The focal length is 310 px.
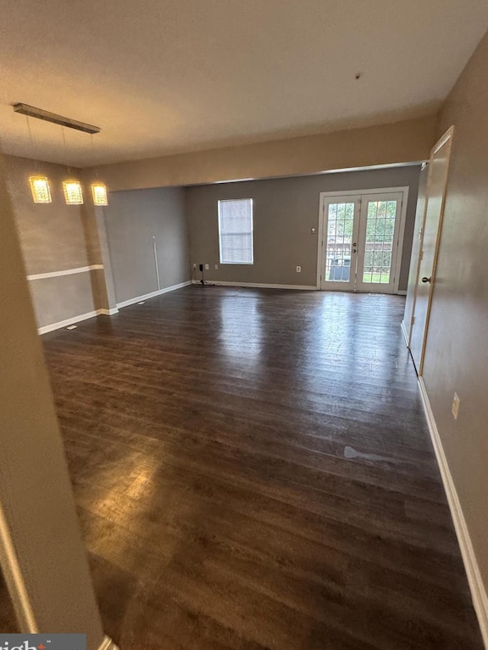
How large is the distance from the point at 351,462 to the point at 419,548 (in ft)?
1.91

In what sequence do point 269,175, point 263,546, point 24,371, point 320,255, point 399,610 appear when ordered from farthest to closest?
point 320,255 → point 269,175 → point 263,546 → point 399,610 → point 24,371

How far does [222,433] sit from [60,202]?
4535 mm

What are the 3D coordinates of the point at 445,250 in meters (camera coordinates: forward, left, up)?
(2.31, -1.52, 0.57)

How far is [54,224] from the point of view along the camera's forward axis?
469cm

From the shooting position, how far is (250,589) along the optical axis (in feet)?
4.56

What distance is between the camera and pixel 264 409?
266 centimetres

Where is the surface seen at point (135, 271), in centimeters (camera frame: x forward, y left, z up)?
(628, 226, 112)

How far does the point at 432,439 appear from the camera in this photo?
2.24 meters

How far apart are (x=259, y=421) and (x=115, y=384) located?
1594 mm

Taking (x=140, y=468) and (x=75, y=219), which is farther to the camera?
(x=75, y=219)

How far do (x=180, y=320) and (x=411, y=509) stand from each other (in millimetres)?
4083

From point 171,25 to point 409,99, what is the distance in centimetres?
209

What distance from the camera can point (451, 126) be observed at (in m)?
2.22

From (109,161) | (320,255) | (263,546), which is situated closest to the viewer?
(263,546)

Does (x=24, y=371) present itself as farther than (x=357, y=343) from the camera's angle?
No

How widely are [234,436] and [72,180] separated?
3530 millimetres

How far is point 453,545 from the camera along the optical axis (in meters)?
1.55

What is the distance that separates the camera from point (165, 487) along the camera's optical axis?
75.9 inches

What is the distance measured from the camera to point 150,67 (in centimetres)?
187

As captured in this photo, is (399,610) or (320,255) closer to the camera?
(399,610)

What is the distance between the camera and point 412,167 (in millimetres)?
5566

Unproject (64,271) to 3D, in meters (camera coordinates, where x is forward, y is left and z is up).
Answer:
(5.00, 2.97, 0.90)
